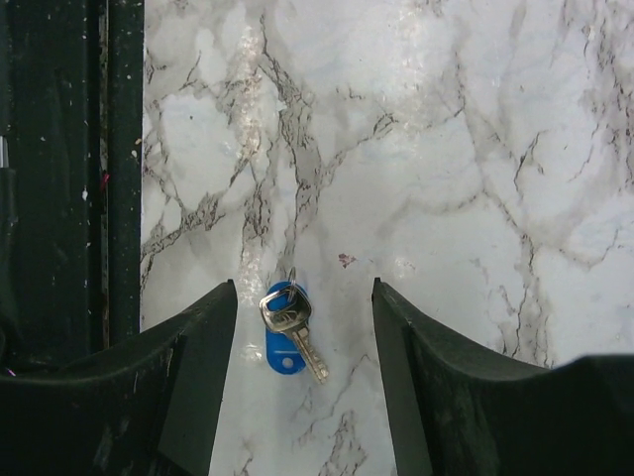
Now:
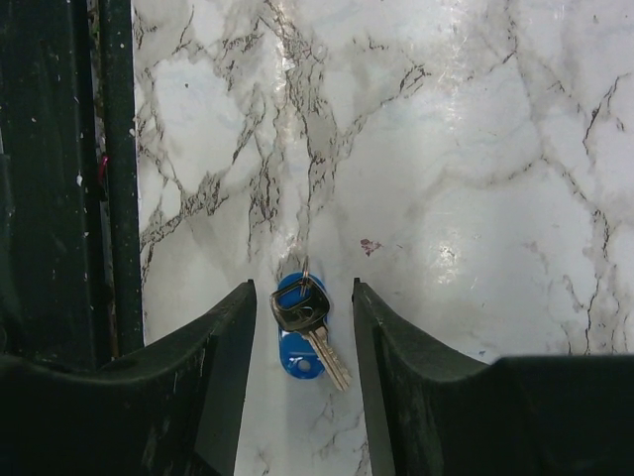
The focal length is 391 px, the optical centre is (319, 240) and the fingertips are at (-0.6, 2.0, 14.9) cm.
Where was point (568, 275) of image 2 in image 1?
[503, 285]
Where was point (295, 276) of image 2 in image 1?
[282, 284]
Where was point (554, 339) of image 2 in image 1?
[492, 337]
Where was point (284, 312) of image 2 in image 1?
[272, 316]
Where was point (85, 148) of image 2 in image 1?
[91, 166]
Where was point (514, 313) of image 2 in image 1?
[462, 316]
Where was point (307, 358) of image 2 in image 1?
[290, 356]
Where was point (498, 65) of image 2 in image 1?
[451, 118]
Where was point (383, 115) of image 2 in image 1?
[360, 152]
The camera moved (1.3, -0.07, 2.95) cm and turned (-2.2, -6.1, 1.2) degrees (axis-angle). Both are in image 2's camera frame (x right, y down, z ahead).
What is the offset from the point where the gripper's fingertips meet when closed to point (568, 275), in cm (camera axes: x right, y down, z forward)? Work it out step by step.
Same point in image 1: (503, 285)
Lens distortion: small, but the parallax is too slight for a reliable depth
Depth ~ 15.2 cm
Right of the camera = (x - centre x) * depth / focal length = (568 - 319) * 15.2 / 391 = 9.7 cm
Down from the camera = (y - centre y) * depth / focal length = (275 - 240) * 15.2 / 391 = 1.4 cm
Offset = (right, down, depth) - fingertips = (9.7, 1.4, 15.2) - (-0.6, 2.0, 14.9) = (10.3, -0.6, 0.3) cm
Between the fingers? no
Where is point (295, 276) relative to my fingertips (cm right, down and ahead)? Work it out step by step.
Same point in image 1: (282, 284)
Lens distortion: small
Without the rotation = (282, 284) rotated by (2.2, 6.1, -1.2) degrees = (325, 269)
Shift in x = 325 - 295 = 30 px
Pixels from centre = 325 - 319 = 6 px
Depth = (focal length * move right - pixels from centre * move ahead) / shift = (391 * 1.3 - 6 * 2.95) / 30 = (508.3 - 17.7) / 30 = 490.6 / 30 = 16.4 cm
Right of the camera = (x - centre x) * depth / focal length = (295 - 319) * 16.4 / 391 = -1.0 cm
Down from the camera = (y - centre y) * depth / focal length = (276 - 240) * 16.4 / 391 = 1.5 cm
Offset = (right, down, depth) - fingertips = (-1.0, 1.5, 16.4) - (-0.6, 2.0, 14.9) = (-0.4, -0.5, 1.5) cm
Between the fingers? maybe
